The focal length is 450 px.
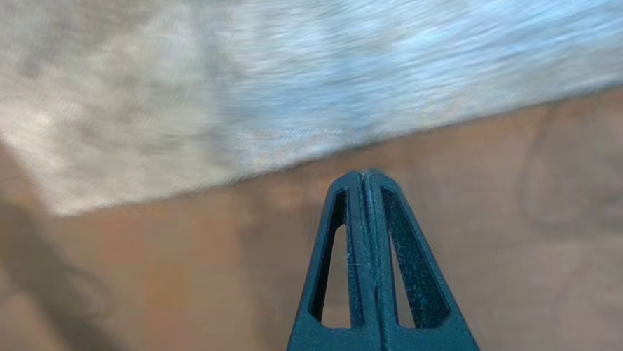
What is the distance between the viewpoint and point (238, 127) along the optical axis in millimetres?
338

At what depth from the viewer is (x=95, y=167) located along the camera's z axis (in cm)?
42.0

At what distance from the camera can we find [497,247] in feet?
1.010

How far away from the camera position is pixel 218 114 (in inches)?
13.40

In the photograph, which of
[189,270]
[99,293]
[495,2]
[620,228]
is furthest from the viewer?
[99,293]

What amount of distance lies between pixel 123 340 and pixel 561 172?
1.722 feet

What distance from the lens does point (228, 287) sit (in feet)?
1.433

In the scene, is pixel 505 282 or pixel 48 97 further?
pixel 48 97

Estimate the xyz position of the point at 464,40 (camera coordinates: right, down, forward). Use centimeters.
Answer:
(8.5, -7.5, 25.5)

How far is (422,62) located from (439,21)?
0.024m

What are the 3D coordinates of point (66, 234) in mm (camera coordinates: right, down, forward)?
(-267, 66, 500)

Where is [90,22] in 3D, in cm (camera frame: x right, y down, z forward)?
(-16.3, -11.3, 34.7)

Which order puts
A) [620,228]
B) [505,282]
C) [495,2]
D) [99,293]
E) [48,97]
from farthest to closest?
[99,293]
[48,97]
[505,282]
[620,228]
[495,2]

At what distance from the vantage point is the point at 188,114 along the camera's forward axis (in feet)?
1.150

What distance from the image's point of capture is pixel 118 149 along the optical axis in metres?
0.396

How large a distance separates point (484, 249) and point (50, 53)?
1.211 feet

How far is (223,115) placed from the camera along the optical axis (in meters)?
0.339

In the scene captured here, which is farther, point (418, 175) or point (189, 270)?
point (189, 270)

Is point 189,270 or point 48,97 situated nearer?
point 48,97

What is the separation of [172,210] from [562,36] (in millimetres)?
334

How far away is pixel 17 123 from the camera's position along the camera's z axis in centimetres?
43.4

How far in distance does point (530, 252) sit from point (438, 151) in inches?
3.73

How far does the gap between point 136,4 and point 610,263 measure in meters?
0.362
